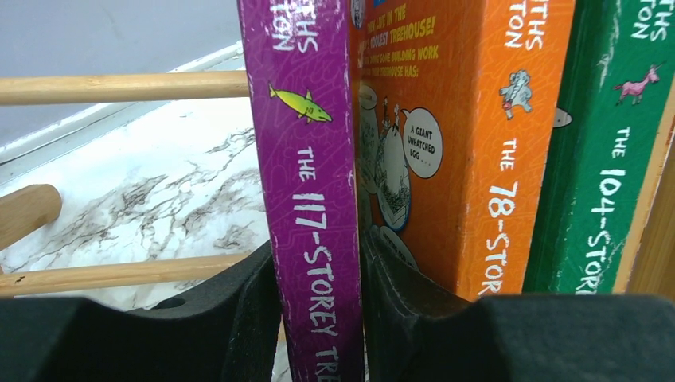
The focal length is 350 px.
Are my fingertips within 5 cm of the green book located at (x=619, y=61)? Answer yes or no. No
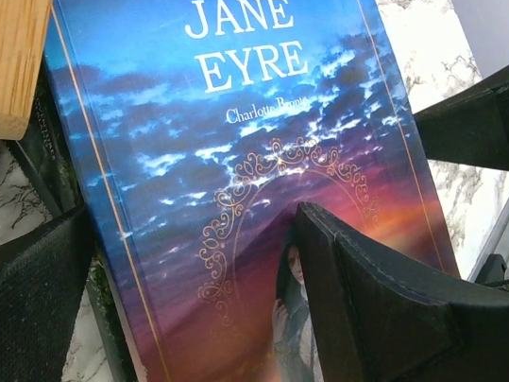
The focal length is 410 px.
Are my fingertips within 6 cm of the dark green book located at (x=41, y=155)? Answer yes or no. No
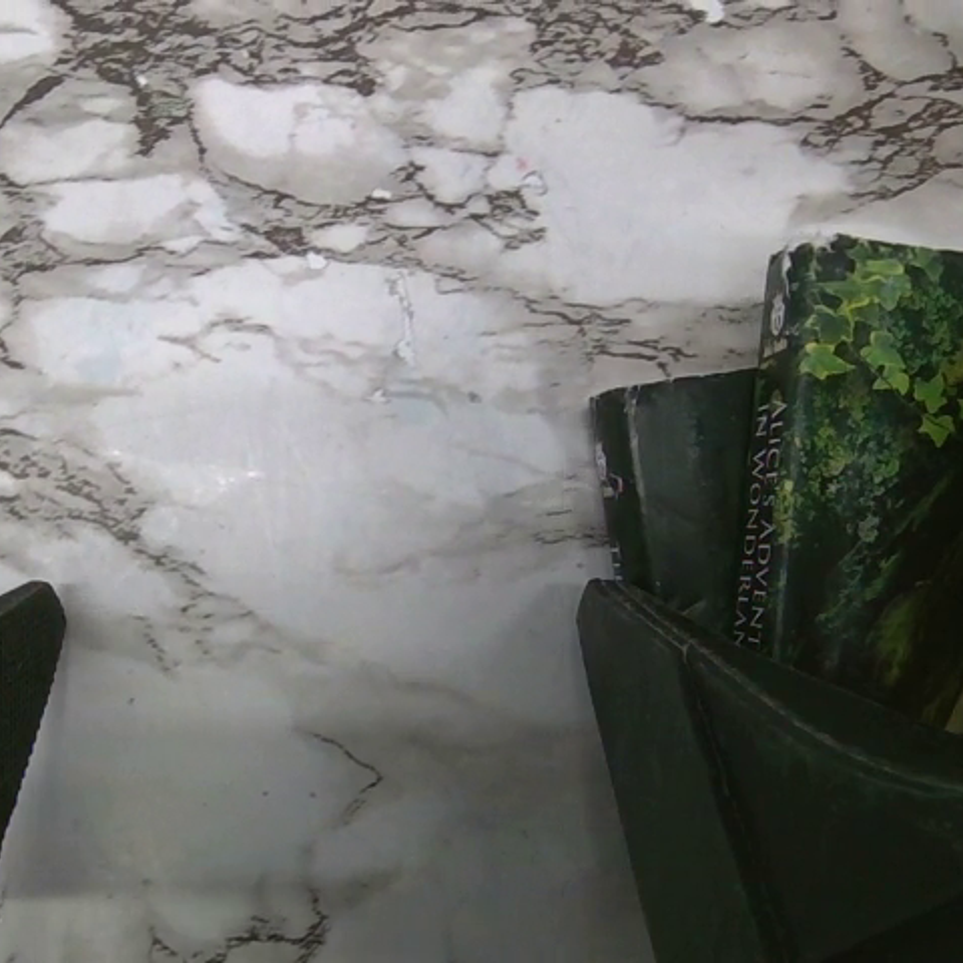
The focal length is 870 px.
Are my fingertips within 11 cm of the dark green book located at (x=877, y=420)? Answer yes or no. Yes
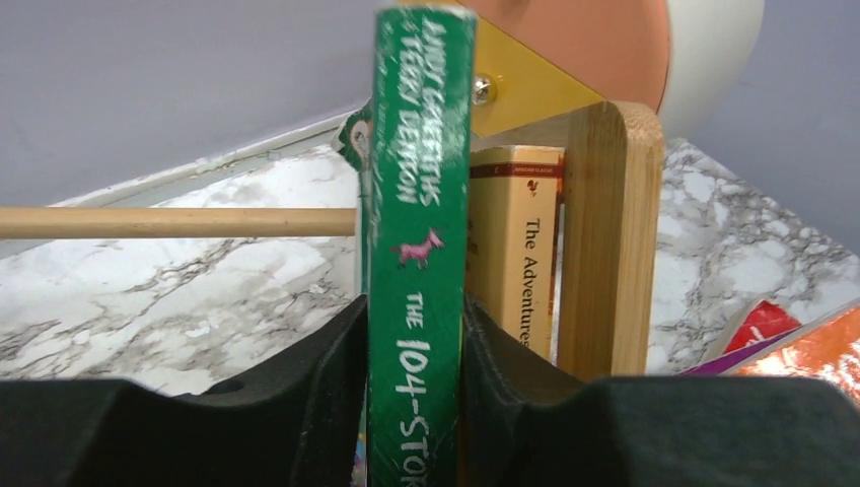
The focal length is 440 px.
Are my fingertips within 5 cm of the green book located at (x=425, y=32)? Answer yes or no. No
